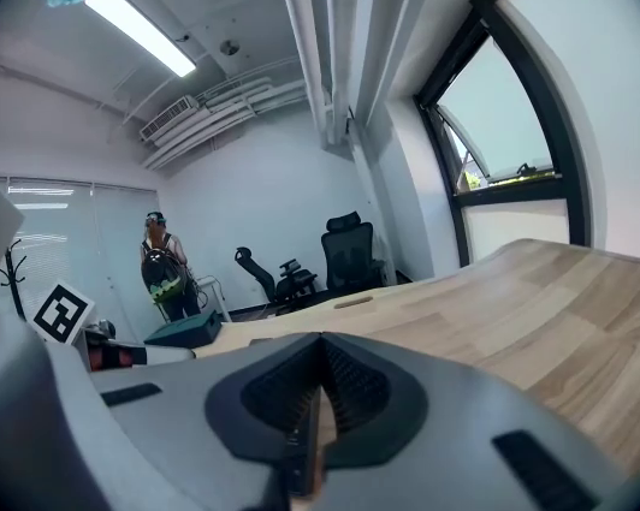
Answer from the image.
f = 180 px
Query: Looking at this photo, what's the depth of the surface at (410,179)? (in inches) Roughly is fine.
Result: 47
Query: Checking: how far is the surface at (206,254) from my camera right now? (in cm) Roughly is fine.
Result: 252
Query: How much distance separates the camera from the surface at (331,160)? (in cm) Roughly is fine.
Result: 216
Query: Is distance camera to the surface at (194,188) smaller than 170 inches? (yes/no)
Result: Yes.
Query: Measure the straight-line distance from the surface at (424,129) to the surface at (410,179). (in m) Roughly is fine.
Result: 0.42
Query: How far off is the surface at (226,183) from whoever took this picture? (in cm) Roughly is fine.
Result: 233
